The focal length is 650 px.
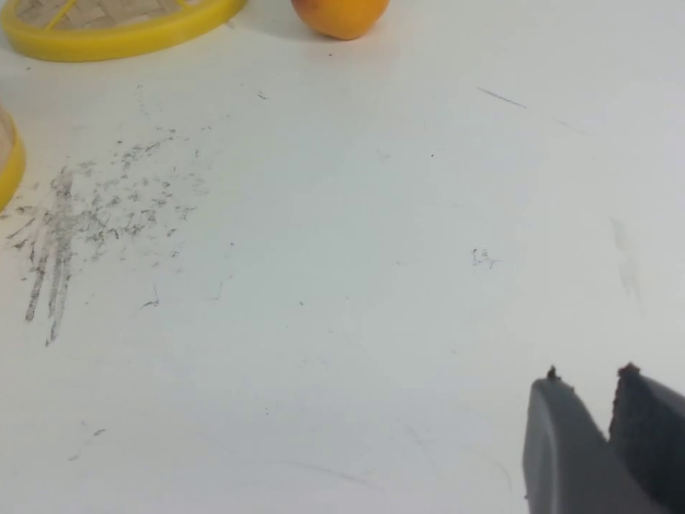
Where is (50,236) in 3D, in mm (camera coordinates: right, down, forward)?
(-161, -11, 354)

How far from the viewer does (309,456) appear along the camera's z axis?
0.237 m

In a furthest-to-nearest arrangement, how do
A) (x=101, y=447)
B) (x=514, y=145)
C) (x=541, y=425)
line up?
(x=514, y=145), (x=101, y=447), (x=541, y=425)

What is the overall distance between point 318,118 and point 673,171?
19.8 centimetres

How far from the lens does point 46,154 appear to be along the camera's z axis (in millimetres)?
404

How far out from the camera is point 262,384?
0.877ft

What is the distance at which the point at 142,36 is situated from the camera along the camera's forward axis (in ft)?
1.537

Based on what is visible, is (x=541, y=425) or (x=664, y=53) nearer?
(x=541, y=425)

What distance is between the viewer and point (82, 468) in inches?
9.65

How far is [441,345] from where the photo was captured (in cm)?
26.9

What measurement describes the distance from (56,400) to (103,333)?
1.53 inches

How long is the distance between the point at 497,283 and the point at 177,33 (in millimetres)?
322

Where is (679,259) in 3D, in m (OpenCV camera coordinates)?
(0.149, 0.001, 0.292)

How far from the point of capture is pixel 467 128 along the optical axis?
1.244 feet

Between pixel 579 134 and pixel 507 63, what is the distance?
9.3 cm

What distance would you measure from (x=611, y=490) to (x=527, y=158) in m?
0.289

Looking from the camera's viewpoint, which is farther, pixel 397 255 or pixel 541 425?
pixel 397 255

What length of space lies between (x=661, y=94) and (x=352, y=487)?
29.7 centimetres

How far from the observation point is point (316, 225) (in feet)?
1.074

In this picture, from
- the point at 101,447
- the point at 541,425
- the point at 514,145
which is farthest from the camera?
the point at 514,145

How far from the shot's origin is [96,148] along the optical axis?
40.4cm

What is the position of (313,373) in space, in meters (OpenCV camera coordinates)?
(-0.012, 0.048, 0.266)
